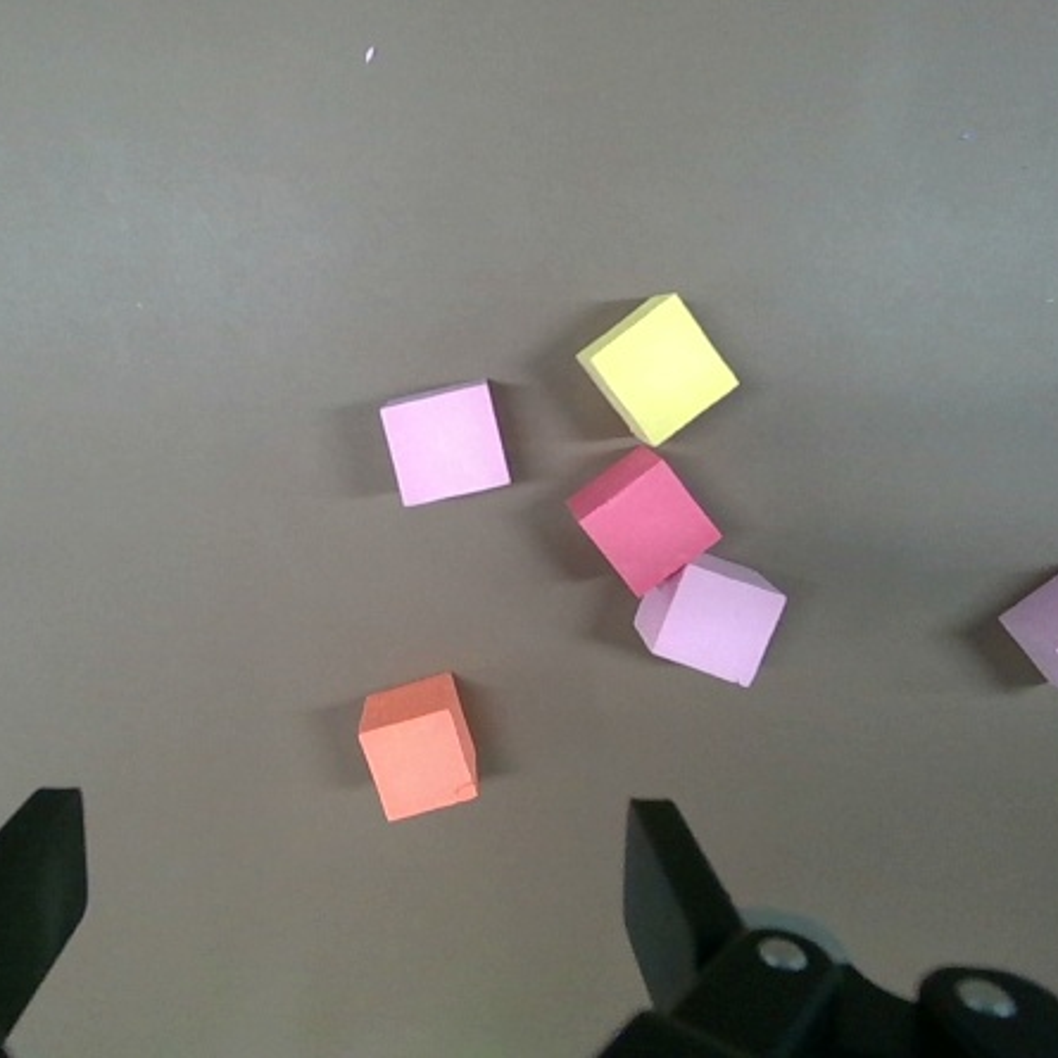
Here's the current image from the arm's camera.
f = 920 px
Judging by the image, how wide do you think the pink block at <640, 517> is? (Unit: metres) 0.060 m.
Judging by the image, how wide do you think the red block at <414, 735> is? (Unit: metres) 0.065 m.
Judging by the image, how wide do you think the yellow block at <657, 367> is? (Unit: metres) 0.062 m.
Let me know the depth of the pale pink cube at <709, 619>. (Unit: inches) 21.4 in.
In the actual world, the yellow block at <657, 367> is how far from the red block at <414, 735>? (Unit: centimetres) 26.3 cm.
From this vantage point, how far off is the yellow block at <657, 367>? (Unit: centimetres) 51.9 cm.
